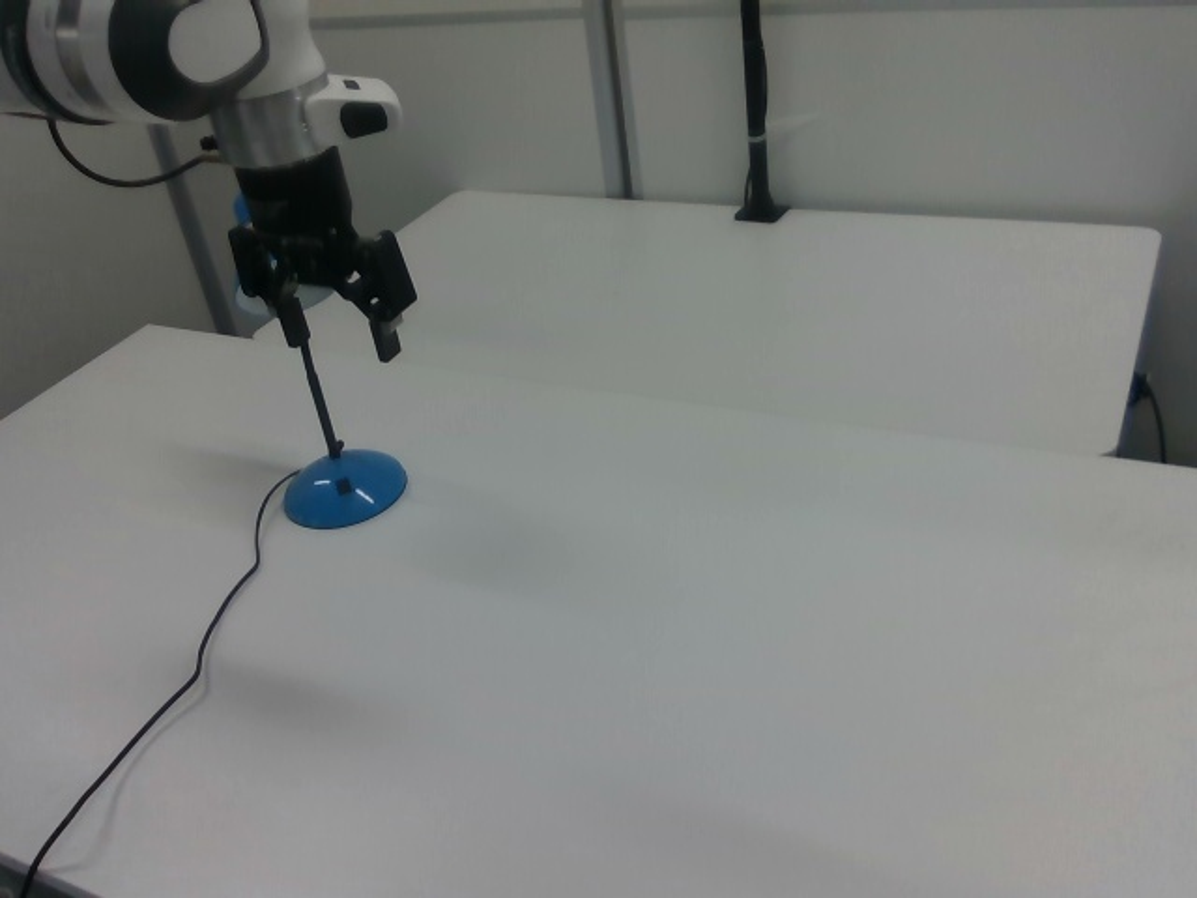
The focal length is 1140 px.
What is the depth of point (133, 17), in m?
0.652
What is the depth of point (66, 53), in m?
0.671
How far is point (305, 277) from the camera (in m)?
0.873
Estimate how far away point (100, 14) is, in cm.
65.3
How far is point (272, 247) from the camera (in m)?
0.871
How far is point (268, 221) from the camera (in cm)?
81.8
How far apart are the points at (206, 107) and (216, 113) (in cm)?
6.8
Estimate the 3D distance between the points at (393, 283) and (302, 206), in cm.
8.9
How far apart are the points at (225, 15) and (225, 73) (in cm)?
3.4
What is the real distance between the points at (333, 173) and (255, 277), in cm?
13.0
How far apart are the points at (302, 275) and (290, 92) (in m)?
0.154
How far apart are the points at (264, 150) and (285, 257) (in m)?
0.100
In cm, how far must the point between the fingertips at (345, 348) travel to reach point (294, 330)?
4.6
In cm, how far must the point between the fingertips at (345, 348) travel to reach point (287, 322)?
5.1
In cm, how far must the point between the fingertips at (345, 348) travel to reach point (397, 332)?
5.9
